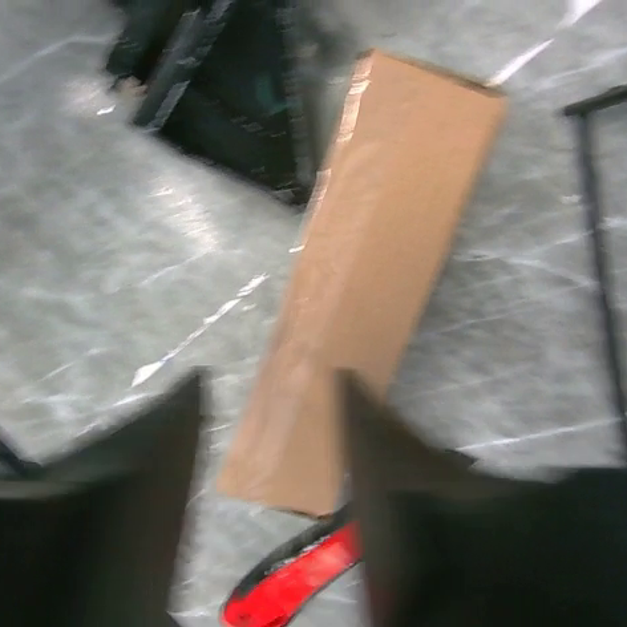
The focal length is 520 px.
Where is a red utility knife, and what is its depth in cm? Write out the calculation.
Pixel: (275, 590)
Edges: (273, 552), (312, 595)
Apparent span = sqrt((312 - 273)**2 + (595 - 552)**2) = 58 px
Real span ~ 3.5 cm
Depth = focal length * real span / apparent span = 520 * 3.5 / 58 = 31.4 cm
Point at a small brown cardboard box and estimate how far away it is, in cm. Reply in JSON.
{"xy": [420, 125], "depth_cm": 17.3}
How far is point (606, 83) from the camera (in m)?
0.246
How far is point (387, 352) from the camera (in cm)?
19.7
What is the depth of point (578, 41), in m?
0.243
